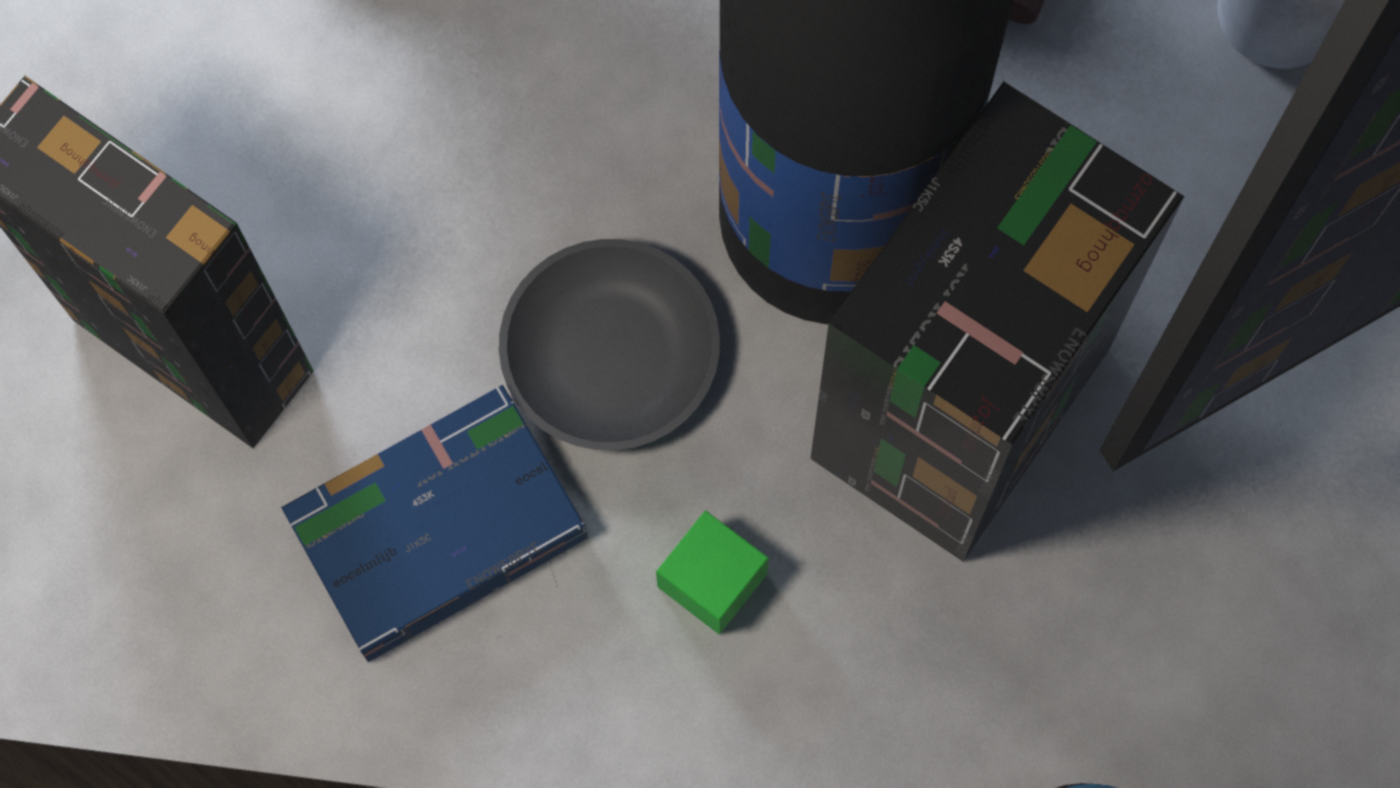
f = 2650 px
<question>is pixel column 199, row 179 behind the box at column 985, row 318 depth-wise
True or false?</question>
<answer>True</answer>
<question>is the cube at column 712, row 572 behind pixel column 894, row 44 depth-wise
True or false?</question>
<answer>True</answer>
<question>is the bowl at column 609, row 344 behind pixel column 1030, row 355 depth-wise
True or false?</question>
<answer>True</answer>
<question>is pixel column 1050, row 164 behind pixel column 1030, row 90 depth-wise
True or false?</question>
<answer>False</answer>
<question>What is the distance between the camera and pixel column 159, row 212 (inches)? Number only.</question>
<answer>32.2</answer>
<question>Range to pixel column 300, row 498 (inches)? Number only.</question>
<answer>36.9</answer>
<question>Distance between pixel column 199, row 179 and the cube at column 712, row 572 please
Measure in inches. Number only.</question>
<answer>9.8</answer>
